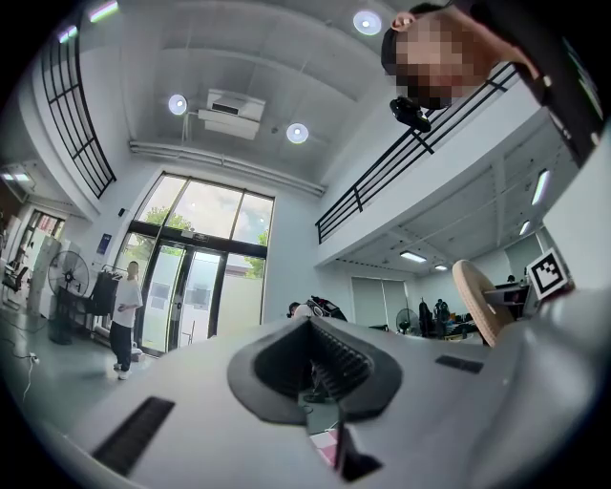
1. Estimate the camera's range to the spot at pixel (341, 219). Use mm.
3252
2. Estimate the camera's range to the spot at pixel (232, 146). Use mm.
3711
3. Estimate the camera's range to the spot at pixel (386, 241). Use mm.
2838
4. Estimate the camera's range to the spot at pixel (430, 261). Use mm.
3966
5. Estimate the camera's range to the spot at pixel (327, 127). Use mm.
3385
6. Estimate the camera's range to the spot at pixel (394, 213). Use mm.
1764
